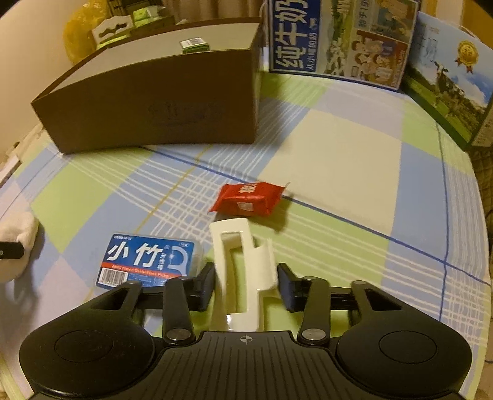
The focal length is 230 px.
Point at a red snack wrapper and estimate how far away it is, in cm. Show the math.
Position in the image: (243, 199)
Edge pixels: (217, 199), (279, 199)
Span in pixels = 279 - 217 = 62 px
Actual span: about 5.5 cm
Depth = focal length * actual span / span in pixels = 230 * 5.5 / 62 = 20.4 cm
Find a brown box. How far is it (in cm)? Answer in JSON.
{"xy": [137, 92], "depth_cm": 21.0}
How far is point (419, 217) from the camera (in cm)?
19.8
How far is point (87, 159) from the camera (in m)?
0.284
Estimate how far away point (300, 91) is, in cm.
34.4
